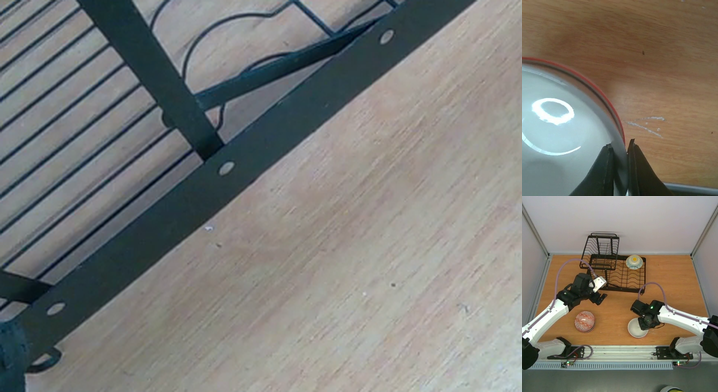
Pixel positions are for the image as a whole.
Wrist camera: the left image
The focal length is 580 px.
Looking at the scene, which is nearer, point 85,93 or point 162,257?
point 162,257

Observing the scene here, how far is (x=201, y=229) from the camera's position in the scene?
317mm

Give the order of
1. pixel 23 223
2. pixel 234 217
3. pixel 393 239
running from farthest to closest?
pixel 23 223, pixel 234 217, pixel 393 239

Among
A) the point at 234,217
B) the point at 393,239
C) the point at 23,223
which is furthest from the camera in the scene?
the point at 23,223

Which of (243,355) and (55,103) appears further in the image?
(55,103)

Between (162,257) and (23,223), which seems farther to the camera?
(23,223)

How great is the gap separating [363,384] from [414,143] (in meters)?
0.12

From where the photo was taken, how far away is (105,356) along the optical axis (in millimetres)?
308

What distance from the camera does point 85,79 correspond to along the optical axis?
1.176 ft

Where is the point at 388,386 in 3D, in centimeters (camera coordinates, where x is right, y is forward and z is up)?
(6.0, 27.6, -8.9)

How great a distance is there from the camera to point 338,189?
0.31m

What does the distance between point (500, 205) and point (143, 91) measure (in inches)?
8.28

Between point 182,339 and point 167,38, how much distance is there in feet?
0.58

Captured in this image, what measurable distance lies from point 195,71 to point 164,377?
0.17 m

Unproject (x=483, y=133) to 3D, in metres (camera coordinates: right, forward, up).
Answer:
(0.117, 0.299, 0.033)

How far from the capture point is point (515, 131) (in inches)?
11.64

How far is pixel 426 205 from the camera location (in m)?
0.29

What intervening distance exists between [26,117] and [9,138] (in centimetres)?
1.6

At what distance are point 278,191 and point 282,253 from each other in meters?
0.03

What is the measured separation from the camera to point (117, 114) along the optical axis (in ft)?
1.14

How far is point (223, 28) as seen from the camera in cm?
34.9

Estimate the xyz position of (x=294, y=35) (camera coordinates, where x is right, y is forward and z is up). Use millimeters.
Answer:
(20, 338, 96)

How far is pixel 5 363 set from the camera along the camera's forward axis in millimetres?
92
